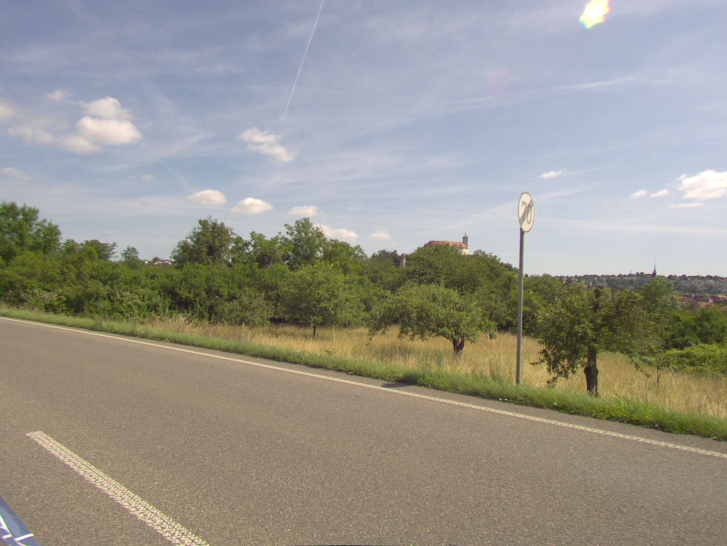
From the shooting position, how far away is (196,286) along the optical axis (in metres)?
38.1

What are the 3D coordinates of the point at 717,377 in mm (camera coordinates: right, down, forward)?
(18006, 5159, 23803)

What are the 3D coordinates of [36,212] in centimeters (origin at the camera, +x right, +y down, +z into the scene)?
(-3583, -644, 4836)

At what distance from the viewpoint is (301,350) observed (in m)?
21.3

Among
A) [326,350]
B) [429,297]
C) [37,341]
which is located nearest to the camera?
[37,341]

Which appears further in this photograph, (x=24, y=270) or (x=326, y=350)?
(x=24, y=270)

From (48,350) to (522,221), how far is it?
993cm

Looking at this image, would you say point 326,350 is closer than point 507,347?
Yes

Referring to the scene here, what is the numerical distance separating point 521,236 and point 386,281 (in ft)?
214

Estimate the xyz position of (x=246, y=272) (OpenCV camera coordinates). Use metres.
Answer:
(-11.17, -0.04, 43.09)

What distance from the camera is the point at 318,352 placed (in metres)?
21.7

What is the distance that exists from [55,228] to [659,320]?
54701 millimetres

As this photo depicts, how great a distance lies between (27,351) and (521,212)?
10155 millimetres

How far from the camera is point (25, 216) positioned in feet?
155

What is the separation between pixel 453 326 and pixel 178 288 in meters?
26.3

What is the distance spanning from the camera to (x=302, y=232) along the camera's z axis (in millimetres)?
55195

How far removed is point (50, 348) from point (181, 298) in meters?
28.0

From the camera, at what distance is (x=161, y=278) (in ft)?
134

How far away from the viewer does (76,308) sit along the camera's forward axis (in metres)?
32.1

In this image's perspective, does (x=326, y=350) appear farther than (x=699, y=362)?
No

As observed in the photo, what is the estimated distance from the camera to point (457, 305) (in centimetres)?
2016

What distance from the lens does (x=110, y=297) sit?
112 feet

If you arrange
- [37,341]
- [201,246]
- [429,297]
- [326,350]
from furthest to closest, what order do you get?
[201,246], [326,350], [429,297], [37,341]
